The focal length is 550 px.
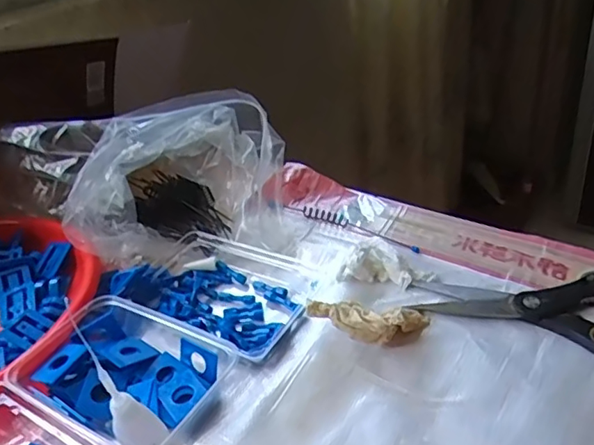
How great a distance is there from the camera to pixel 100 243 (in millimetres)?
592

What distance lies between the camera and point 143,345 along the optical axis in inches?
19.11

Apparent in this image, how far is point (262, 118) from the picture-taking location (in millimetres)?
647

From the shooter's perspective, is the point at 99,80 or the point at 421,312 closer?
the point at 421,312

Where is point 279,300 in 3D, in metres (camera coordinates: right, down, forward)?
(-0.016, 0.075, 0.527)

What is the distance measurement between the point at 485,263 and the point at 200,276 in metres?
0.284

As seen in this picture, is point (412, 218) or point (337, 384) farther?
point (412, 218)

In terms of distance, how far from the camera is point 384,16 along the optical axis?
1348 millimetres

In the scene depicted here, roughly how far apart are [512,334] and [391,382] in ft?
0.372

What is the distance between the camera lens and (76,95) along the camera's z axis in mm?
755

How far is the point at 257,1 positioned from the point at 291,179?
2.566 ft

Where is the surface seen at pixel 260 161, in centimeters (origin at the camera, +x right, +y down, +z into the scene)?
(-4.3, -7.2, 65.4)

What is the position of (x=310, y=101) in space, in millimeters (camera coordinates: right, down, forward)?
(36, -321, 1471)

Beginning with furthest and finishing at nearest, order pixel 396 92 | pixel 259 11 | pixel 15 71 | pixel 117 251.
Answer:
pixel 396 92, pixel 259 11, pixel 15 71, pixel 117 251

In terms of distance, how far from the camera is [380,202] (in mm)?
652

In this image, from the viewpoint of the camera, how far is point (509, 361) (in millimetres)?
436

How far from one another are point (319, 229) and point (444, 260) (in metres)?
0.147

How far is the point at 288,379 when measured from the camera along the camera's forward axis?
444 mm

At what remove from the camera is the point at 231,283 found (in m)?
0.561

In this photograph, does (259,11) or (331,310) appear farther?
(259,11)

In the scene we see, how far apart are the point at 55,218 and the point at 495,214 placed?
1.646 meters

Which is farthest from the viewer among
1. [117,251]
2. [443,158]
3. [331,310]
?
[443,158]

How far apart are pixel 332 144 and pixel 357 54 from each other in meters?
0.259
